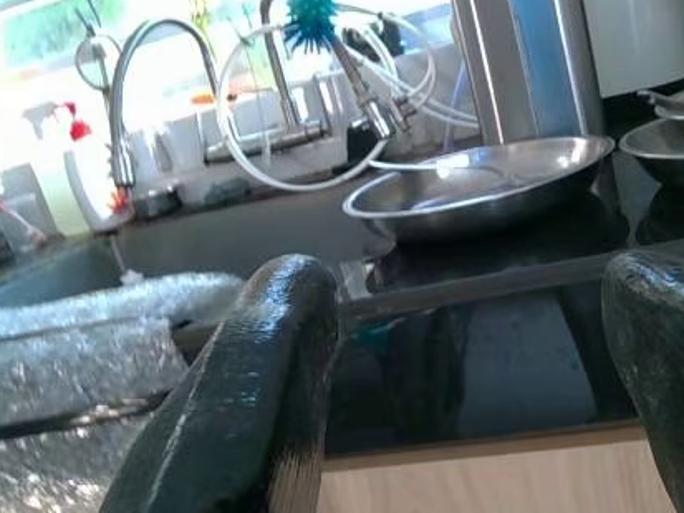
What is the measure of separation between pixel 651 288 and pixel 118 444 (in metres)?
0.42

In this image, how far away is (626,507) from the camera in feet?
1.29

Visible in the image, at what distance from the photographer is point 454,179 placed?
1.774 feet

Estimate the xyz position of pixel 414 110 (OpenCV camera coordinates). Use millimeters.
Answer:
(79, -160, 712)

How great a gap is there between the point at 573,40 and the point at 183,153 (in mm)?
619

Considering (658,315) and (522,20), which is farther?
(522,20)

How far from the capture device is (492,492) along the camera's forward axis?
417mm

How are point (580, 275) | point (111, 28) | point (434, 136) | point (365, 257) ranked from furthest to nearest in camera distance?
point (111, 28), point (434, 136), point (365, 257), point (580, 275)

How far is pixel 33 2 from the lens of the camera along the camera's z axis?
1.00 meters

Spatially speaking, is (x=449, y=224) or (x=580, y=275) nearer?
(x=580, y=275)

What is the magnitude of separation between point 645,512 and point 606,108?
42.9cm

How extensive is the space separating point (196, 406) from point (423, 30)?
0.88 m

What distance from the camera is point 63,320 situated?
1.531 feet

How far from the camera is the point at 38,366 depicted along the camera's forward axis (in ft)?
1.45

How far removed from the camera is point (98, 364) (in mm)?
429

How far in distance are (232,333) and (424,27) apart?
0.87 m

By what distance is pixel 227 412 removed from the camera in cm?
6.3

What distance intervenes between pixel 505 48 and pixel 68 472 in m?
0.45

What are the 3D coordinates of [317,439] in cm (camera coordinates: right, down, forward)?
(-0.3, 2.2, 8.2)

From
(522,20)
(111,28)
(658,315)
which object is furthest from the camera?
(111,28)

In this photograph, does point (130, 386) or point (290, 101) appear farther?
point (290, 101)

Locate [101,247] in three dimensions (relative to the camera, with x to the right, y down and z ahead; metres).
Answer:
(-0.342, -0.014, 0.979)

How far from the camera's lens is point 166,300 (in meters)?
0.45
